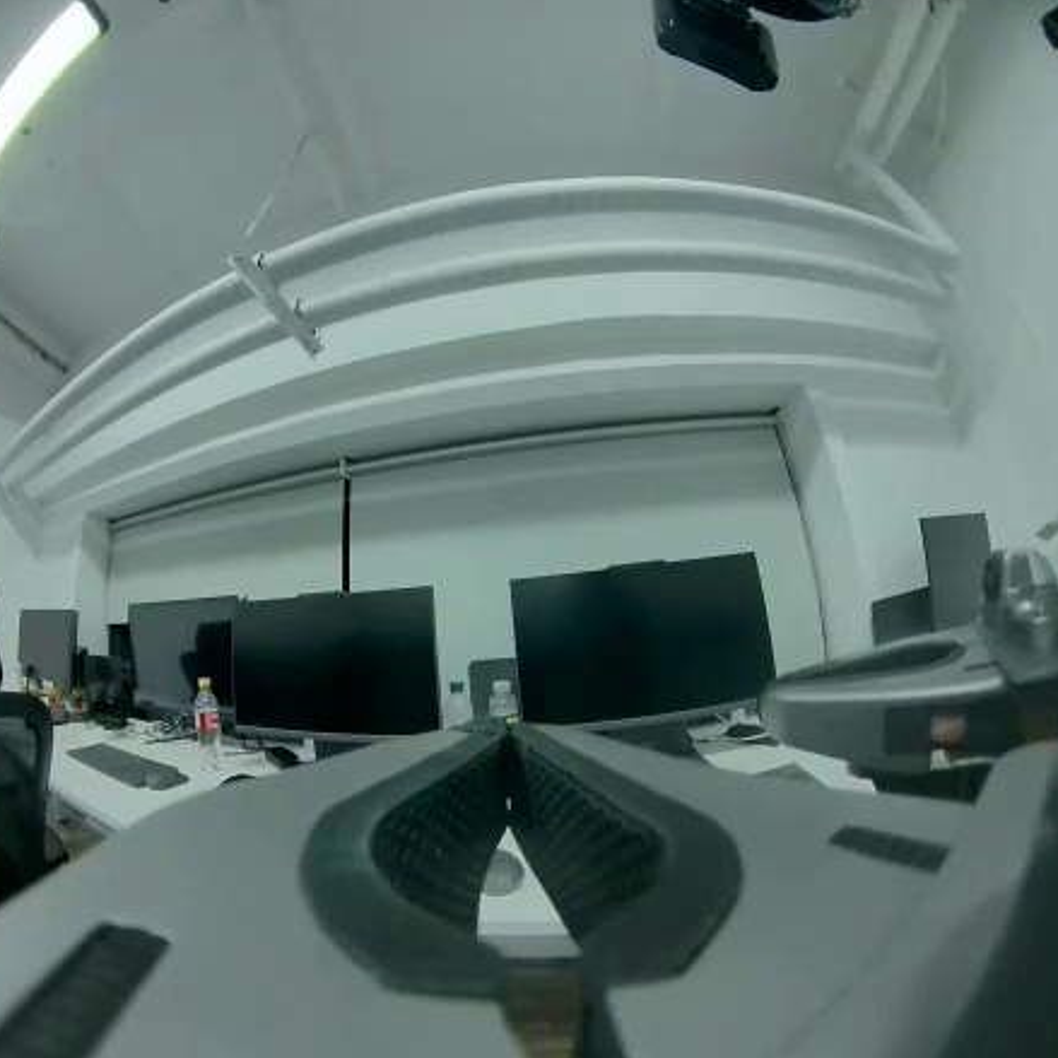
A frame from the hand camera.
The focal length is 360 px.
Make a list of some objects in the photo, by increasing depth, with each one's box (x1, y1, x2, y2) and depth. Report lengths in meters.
black computer monitor: [511, 552, 774, 730], 0.684 m
black computer monitor: [234, 588, 441, 742], 0.715 m
white roller blind: [352, 424, 824, 689], 1.270 m
white roller blind: [108, 482, 342, 622], 1.352 m

